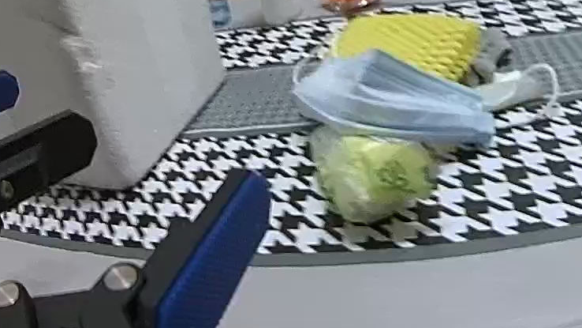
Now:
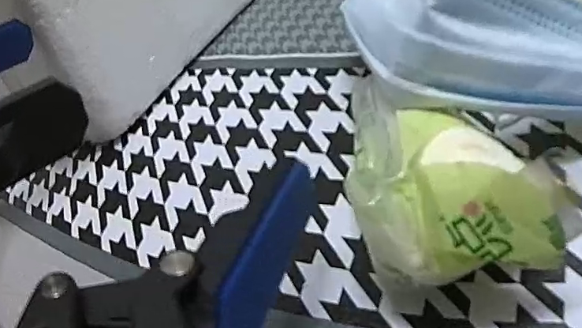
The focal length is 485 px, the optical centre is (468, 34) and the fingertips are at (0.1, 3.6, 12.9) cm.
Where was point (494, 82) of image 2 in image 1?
[393, 120]
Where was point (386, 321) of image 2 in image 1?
[347, 247]
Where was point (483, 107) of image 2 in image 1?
[388, 133]
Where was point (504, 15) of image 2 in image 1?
[397, 86]
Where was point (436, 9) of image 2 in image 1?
[362, 83]
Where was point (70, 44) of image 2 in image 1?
[108, 115]
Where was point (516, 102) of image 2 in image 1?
[405, 130]
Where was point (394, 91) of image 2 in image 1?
[340, 127]
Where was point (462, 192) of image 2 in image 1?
[383, 156]
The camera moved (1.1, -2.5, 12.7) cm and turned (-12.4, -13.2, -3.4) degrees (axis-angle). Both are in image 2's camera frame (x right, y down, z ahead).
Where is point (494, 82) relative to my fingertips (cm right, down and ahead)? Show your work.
Match in image 1: (393, 120)
Lens distortion: small
Without the rotation = (393, 120) rotated by (12.4, 13.2, 3.4) degrees = (504, 12)
Shift in y = 12 − 82 = -70 px
Pixels from centre = 12 − 34 = -22 px
Depth = (focal length × move down − pixels from centre × move ahead) ÷ shift = (485 × (-2.5) − (-22) × 12.7) ÷ (-70) = (-1212.5 − (-279.4)) ÷ (-70) = -933.1 ÷ (-70) = 13.3 cm
Right of the camera = (x − centre x) × depth ÷ focal length = (494 − 468) × 13.3 ÷ 485 = 0.7 cm
Down from the camera = (y − centre y) × depth ÷ focal length = (82 − 34) × 13.3 ÷ 485 = 1.3 cm
From the fingertips = (right, down, depth) − fingertips = (0.7, 1.3, 13.3) − (0.1, 3.6, 12.9) = (0.6, -2.3, 0.4) cm
If I closed now, would that point be between the fingertips? no
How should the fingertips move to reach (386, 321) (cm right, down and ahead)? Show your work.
Match in image 1: (347, 247)
Lens distortion: large, but it has little effect on this depth
Without the rotation = (347, 247) rotated by (12.4, 13.2, 3.4) degrees = (457, 123)
Shift in y = 123 − 321 = -198 px
Pixels from centre = 123 − 34 = 89 px
Depth = (focal length × move down − pixels from centre × move ahead) ÷ shift = (485 × (-2.5) − 89 × 12.7) ÷ (-198) = (-1212.5 − 1130.3) ÷ (-198) = -2342.8 ÷ (-198) = 11.8 cm
Right of the camera ≈ -2.3 cm
Down from the camera ≈ 8.1 cm
From the fingertips = (right, down, depth) − fingertips = (-2.3, 8.1, 11.8) − (0.1, 3.6, 12.9) = (-2.4, 4.5, -1.1) cm
If I closed now, would that point be between the fingertips? no
